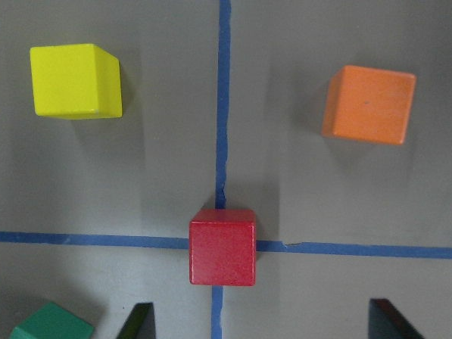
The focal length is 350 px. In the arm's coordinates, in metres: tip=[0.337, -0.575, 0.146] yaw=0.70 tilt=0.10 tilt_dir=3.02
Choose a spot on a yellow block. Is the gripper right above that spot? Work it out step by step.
Yellow block: at (76, 77)
Going straight down, the gripper lands at: (258, 241)
Error right in the picture ~ -0.128 m
Error up in the picture ~ 0.131 m
Picture right, in the arm's axes = (cos(yaw), sin(yaw)) = (cos(0.70), sin(0.70)) = (0.765, 0.644)
Picture up, in the arm's axes = (-sin(yaw), cos(yaw)) = (-0.644, 0.765)
Move = error right * picture right + error up * picture up = -0.128 * (0.765, 0.644) + 0.131 * (-0.644, 0.765) = (-0.182, 0.018) m
New position = tip + move = (0.337, -0.575) + (-0.182, 0.018) = (0.155, -0.557) m
Distance to move = sqrt((-0.182)**2 + 0.018**2) = 0.183 m
Lined up (within 0.02 m)? 0.183 >= 0.02, so no
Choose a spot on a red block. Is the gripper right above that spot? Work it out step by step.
Red block: at (222, 234)
Going straight down, the gripper lands at: (258, 241)
Error right in the picture ~ -0.027 m
Error up in the picture ~ 0.016 m
Picture right, in the arm's axes = (cos(yaw), sin(yaw)) = (cos(0.70), sin(0.70)) = (0.765, 0.644)
Picture up, in the arm's axes = (-sin(yaw), cos(yaw)) = (-0.644, 0.765)
Move = error right * picture right + error up * picture up = -0.027 * (0.765, 0.644) + 0.016 * (-0.644, 0.765) = (-0.031, -0.005) m
New position = tip + move = (0.337, -0.575) + (-0.031, -0.005) = (0.306, -0.580) m
Distance to move = sqrt((-0.031)**2 + (-0.005)**2) = 0.031 m
Lined up (within 0.02 m)? 0.031 >= 0.02, so no
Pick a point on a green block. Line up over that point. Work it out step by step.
Green block: at (52, 336)
Going straight down, the gripper lands at: (258, 241)
Error right in the picture ~ -0.169 m
Error up in the picture ~ -0.071 m
Picture right, in the arm's axes = (cos(yaw), sin(yaw)) = (cos(0.70), sin(0.70)) = (0.765, 0.644)
Picture up, in the arm's axes = (-sin(yaw), cos(yaw)) = (-0.644, 0.765)
Move = error right * picture right + error up * picture up = -0.169 * (0.765, 0.644) + (-0.071) * (-0.644, 0.765) = (-0.084, -0.163) m
New position = tip + move = (0.337, -0.575) + (-0.084, -0.163) = (0.253, -0.738) m
Distance to move = sqrt((-0.084)**2 + (-0.163)**2) = 0.183 m
Already lined up (within 0.02 m)? 0.183 >= 0.02, so no
